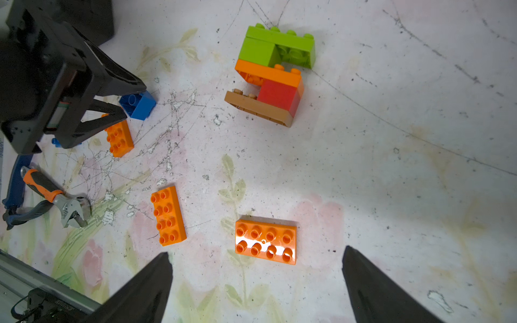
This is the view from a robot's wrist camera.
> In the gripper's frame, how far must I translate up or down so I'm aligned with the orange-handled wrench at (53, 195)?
0.100 m down
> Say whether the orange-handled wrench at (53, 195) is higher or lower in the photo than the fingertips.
higher
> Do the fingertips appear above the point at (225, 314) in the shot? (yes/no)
yes
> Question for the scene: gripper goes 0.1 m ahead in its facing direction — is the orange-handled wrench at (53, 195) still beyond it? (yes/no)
yes
